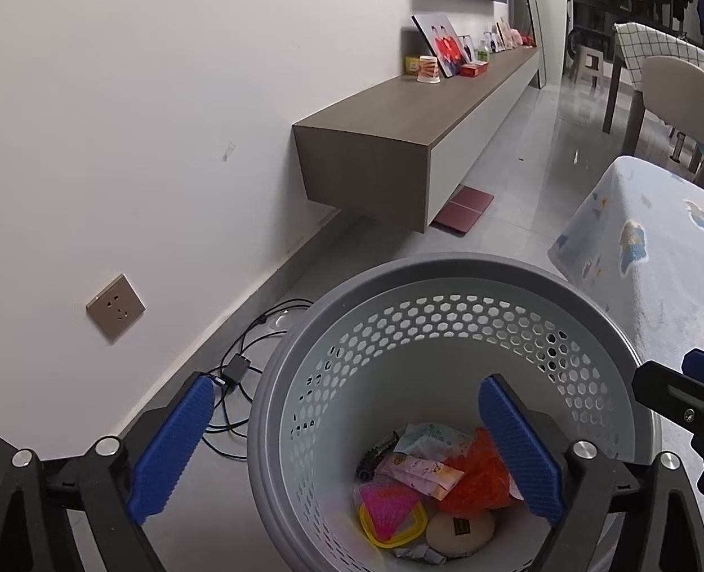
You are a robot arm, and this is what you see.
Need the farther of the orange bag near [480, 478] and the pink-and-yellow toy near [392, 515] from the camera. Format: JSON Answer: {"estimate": "pink-and-yellow toy"}
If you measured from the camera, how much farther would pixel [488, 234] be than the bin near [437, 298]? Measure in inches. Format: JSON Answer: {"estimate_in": 27.1}
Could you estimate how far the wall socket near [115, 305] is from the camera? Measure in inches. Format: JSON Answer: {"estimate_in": 18.5}
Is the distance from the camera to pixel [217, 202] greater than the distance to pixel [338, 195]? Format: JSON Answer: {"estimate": false}
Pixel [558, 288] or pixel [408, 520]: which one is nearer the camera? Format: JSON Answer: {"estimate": "pixel [558, 288]"}
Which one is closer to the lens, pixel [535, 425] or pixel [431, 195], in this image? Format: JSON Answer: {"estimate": "pixel [535, 425]"}
